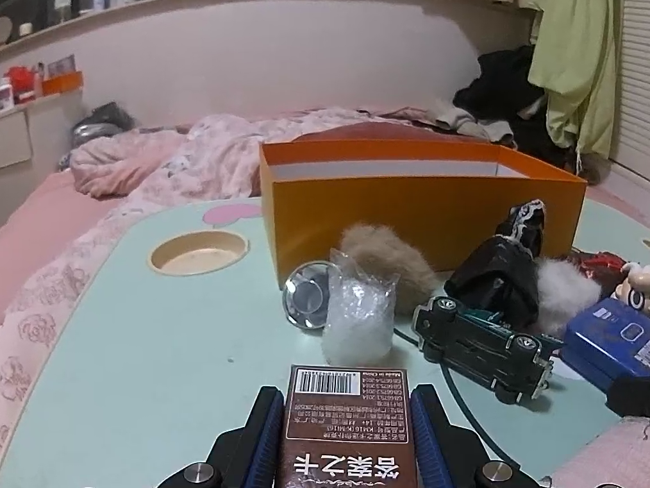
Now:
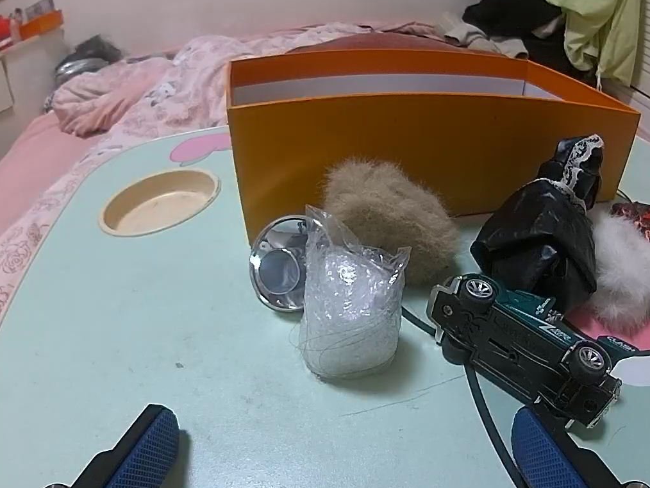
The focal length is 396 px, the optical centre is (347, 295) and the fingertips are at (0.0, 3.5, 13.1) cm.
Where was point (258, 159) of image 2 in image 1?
[290, 222]
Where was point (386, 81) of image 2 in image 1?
[383, 165]
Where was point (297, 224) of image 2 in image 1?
[321, 265]
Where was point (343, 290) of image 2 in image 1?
[356, 302]
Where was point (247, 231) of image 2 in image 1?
[278, 275]
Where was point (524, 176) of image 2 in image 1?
[486, 234]
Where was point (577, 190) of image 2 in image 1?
[523, 241]
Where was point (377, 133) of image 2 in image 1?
[378, 205]
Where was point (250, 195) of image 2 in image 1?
[282, 247]
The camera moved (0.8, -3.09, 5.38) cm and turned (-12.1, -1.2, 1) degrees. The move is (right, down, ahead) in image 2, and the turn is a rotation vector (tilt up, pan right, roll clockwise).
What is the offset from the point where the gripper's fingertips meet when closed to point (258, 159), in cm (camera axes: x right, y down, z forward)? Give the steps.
Same point in image 1: (290, 222)
Lens distortion: too large to triangulate
Estimated depth ~ 14.8 cm
Right of the camera ~ -3.5 cm
Down from the camera ~ -5.4 cm
From the fingertips = (right, down, depth) - fingertips = (-3.5, -5.4, 14.8) - (0.0, 3.5, 13.1) = (-3.5, -8.9, 1.7) cm
Between the fingers? no
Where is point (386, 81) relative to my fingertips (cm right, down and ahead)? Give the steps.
Same point in image 1: (383, 165)
Lens distortion: too large to triangulate
Estimated depth ~ 25.2 cm
Right of the camera ~ 2.8 cm
Down from the camera ~ -15.3 cm
From the fingertips = (right, down, depth) - fingertips = (2.8, -15.3, 25.2) - (0.0, 3.5, 13.1) = (2.8, -18.8, 12.1) cm
Between the fingers? no
